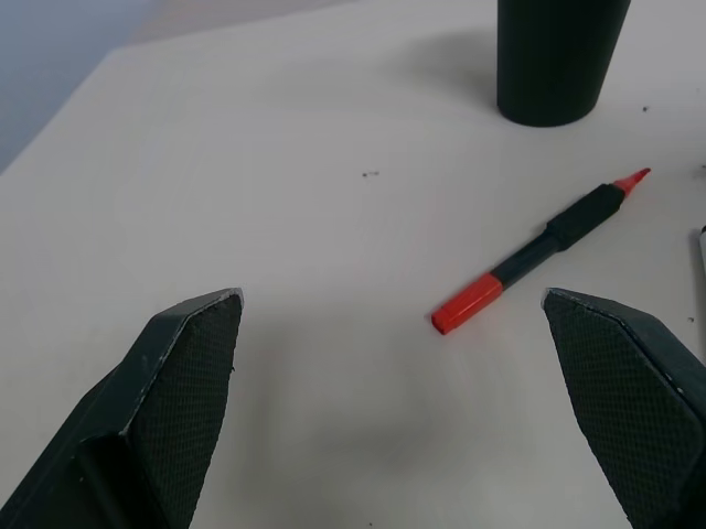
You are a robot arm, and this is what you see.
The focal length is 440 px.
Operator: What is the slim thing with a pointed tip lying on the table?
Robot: A red and black marker or pen
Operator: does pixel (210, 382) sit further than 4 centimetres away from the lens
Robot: yes
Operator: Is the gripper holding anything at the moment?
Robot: No, the gripper is open and isn't holding anything.
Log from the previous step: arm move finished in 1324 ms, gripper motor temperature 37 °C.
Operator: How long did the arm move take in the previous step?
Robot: The arm move took 1324 ms.
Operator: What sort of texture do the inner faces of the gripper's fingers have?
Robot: They have a fine, grid-like mesh texture.
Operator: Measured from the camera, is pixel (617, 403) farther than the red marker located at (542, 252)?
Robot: no
